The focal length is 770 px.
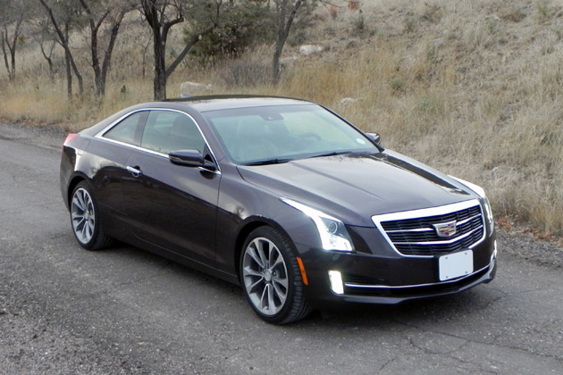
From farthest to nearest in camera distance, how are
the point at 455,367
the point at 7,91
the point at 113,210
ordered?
1. the point at 7,91
2. the point at 113,210
3. the point at 455,367

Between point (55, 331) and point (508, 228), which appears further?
point (508, 228)

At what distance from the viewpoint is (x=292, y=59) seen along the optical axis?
814 inches

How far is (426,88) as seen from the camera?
50.2ft

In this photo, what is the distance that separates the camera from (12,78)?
2627 cm

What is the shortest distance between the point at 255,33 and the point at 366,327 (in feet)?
62.5

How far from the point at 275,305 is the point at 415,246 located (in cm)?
103

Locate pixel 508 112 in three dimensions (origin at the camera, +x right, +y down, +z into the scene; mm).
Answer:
(3752, -1231, 12625)

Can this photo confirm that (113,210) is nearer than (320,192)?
No

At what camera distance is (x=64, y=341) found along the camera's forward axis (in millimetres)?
4988

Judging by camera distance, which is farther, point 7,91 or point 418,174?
point 7,91

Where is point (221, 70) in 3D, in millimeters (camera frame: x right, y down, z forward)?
(-1602, -3098, 20328)

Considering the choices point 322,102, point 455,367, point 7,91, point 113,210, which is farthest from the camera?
point 7,91

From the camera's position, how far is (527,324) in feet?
16.9

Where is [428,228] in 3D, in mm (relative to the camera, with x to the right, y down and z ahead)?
(955, 264, 4973)

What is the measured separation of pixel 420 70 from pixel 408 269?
39.8ft

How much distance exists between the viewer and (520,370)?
14.5 feet

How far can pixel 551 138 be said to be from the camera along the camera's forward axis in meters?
10.8

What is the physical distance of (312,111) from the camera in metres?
6.81

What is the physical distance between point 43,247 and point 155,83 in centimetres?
1063

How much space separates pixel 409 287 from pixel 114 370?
1.90m

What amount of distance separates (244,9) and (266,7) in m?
1.84

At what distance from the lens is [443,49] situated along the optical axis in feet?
57.1
